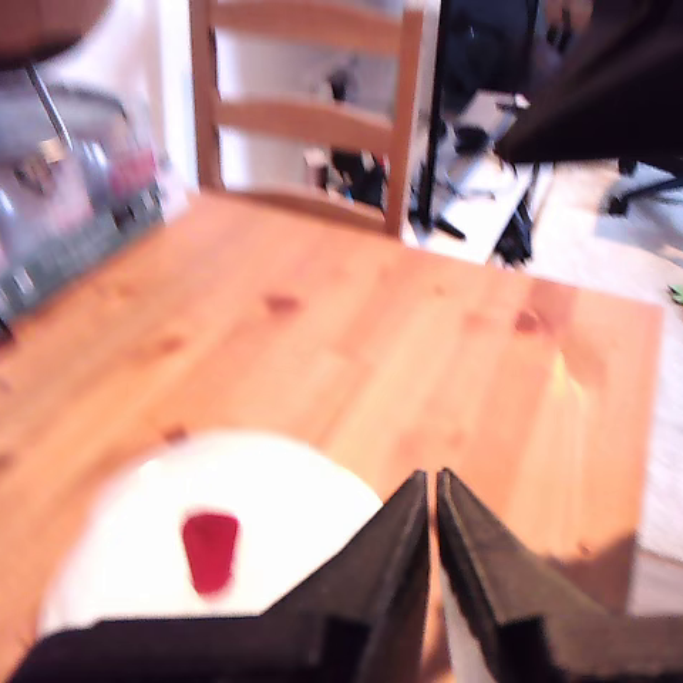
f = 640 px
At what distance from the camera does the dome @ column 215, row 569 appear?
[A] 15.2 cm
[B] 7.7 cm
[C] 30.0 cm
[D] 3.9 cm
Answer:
C
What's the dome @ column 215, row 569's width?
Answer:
2.2 cm
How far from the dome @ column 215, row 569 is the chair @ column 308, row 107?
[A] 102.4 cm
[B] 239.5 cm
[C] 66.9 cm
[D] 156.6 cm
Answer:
C
